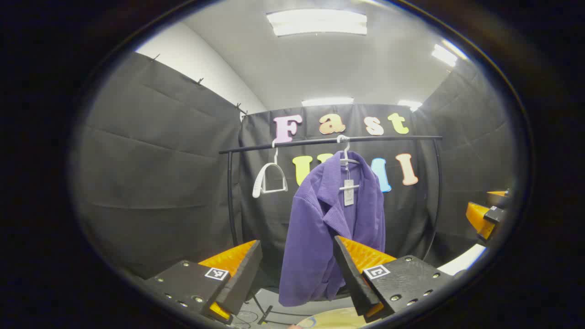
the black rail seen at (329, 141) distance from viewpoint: 50 cm
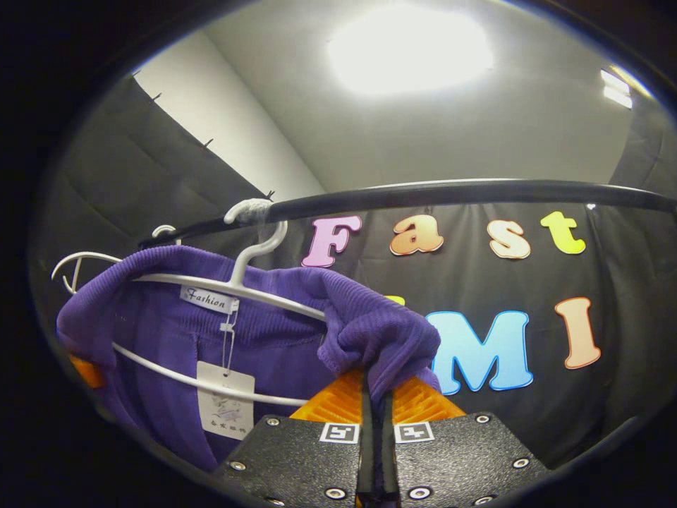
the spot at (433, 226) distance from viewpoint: 92 cm
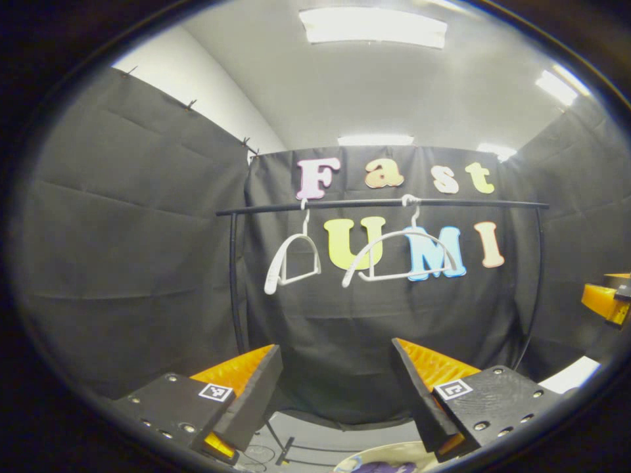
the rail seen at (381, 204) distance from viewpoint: 45 cm
